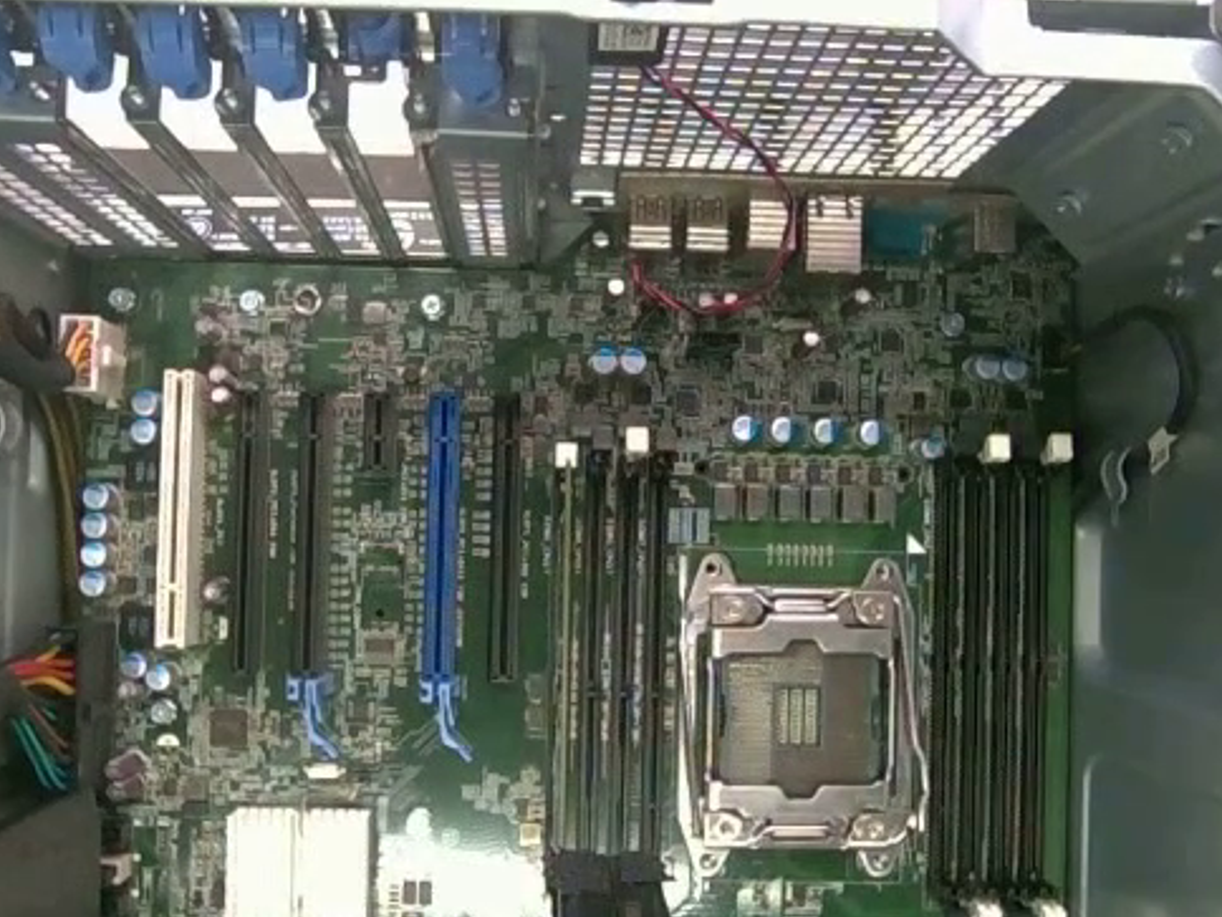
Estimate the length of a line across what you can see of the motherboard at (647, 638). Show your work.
Real size ≈ 30.5 cm
Edge pixels: (123, 657), (1069, 624)
Size in the image = √((1069 - 123)² + (657 - 624)²) = 947 px
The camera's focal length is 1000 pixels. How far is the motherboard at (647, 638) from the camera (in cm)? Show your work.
Depth = focal length · real size / size in the image = 1000 · 30.5 / 947 = 32.2 cm
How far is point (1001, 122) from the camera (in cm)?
24.9
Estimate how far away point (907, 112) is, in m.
0.24
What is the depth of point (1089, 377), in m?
0.32
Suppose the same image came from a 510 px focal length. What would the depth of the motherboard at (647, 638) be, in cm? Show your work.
Depth = focal length · real size / size in the image = 510 · 30.5 / 947 = 16.4 cm
